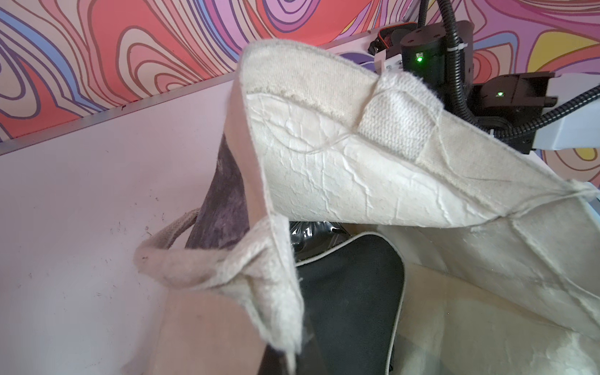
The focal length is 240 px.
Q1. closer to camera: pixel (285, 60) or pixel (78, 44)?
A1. pixel (285, 60)

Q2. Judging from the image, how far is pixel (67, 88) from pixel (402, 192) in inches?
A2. 19.4 inches

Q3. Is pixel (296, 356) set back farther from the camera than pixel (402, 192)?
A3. no

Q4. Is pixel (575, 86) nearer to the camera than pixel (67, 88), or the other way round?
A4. pixel (575, 86)

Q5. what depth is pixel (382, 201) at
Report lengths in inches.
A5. 7.1 inches

